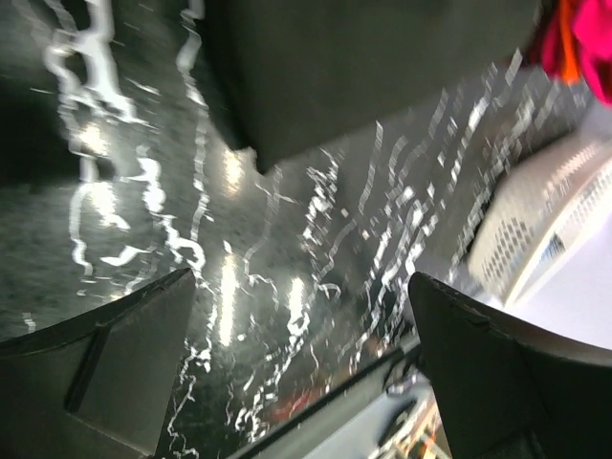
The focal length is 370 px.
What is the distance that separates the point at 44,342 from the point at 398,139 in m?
0.26

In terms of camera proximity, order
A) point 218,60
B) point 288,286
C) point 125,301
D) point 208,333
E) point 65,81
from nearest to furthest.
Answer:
point 125,301 < point 65,81 < point 218,60 < point 208,333 < point 288,286

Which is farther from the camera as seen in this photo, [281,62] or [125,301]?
[281,62]

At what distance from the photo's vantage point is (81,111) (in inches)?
5.54

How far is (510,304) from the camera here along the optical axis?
51.0cm

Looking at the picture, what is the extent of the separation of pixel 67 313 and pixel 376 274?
0.28 metres

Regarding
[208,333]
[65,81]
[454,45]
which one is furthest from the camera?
[208,333]

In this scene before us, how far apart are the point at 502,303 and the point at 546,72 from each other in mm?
301

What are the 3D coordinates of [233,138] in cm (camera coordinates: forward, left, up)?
(19.1, 3.8, 4.9)

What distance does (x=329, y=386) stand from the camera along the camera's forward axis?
0.48 metres

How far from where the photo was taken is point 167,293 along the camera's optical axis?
0.12 meters

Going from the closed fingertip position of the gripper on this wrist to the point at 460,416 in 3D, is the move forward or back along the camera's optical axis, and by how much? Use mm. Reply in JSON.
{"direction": "back", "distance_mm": 46}

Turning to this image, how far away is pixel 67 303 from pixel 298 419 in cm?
37.2

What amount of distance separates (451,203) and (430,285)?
0.32 metres

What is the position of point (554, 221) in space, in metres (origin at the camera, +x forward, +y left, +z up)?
(0.428, -0.286, 0.014)

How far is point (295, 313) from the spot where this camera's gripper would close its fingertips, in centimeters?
18.3

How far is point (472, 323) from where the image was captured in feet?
0.31

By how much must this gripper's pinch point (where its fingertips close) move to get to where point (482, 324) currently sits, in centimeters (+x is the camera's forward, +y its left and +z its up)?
(-5.7, -4.5, -0.3)

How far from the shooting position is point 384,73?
0.596ft

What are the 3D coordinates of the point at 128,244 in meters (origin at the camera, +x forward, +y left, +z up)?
(0.184, 0.089, -0.006)

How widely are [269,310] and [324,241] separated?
7.0 cm

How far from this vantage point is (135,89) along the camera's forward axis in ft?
0.49

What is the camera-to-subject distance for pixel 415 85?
20.1 centimetres

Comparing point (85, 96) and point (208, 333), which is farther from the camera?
point (208, 333)

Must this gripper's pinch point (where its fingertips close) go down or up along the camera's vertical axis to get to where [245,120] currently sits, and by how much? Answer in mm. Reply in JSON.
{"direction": "up", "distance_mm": 72}

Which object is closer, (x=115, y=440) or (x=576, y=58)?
(x=115, y=440)

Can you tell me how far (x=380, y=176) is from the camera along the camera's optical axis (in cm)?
29.6
